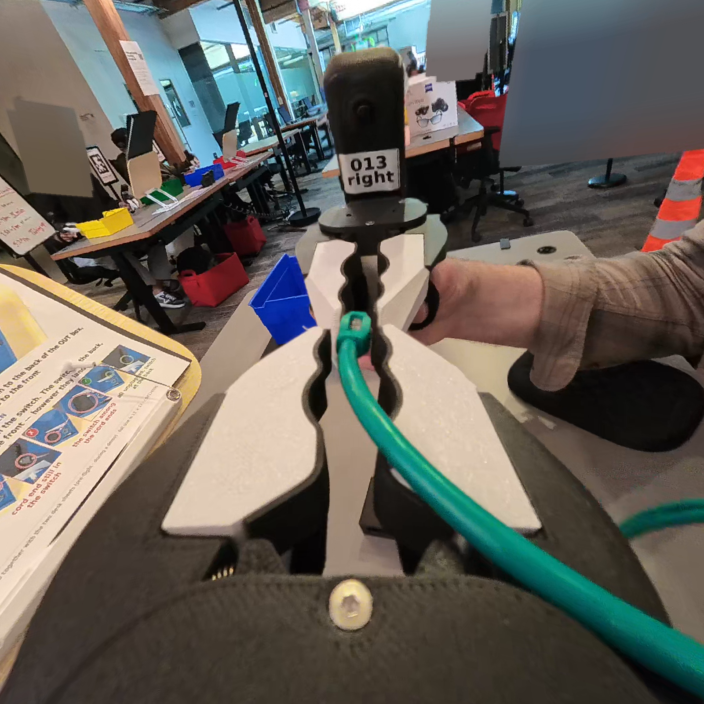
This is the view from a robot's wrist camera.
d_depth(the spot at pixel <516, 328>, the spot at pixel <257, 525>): 25.4 cm
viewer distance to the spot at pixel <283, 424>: 8.3 cm
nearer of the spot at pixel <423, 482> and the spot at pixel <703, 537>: the spot at pixel <423, 482>
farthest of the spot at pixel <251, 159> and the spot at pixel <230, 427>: the spot at pixel <251, 159>
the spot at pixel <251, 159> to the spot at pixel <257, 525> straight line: 416.7 cm
